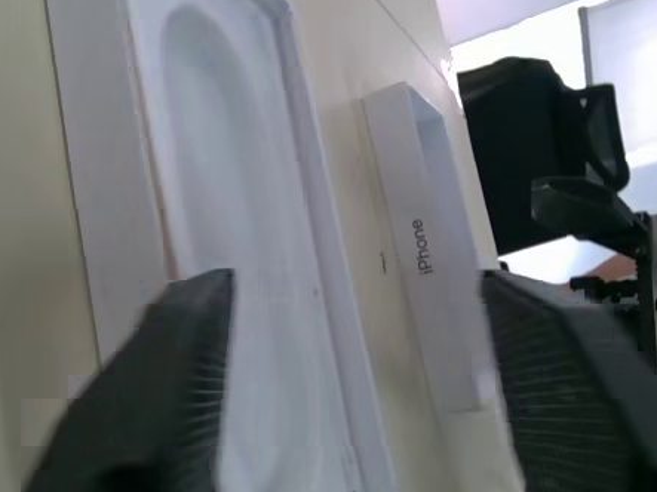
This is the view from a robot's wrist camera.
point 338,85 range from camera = 332 millimeters
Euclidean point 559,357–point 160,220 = 78 millimeters
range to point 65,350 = 114 millimeters
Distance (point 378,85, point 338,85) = 80 millimeters
